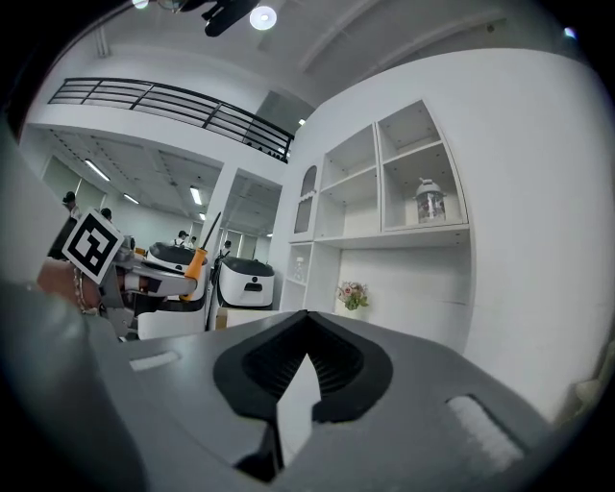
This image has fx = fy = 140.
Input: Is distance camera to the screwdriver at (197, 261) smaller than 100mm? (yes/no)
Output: no
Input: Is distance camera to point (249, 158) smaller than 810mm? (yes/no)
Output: no
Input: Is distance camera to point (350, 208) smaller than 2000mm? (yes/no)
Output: yes
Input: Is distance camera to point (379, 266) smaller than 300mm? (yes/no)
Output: no
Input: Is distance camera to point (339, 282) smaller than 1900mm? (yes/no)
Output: yes
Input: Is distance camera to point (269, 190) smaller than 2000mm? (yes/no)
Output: no
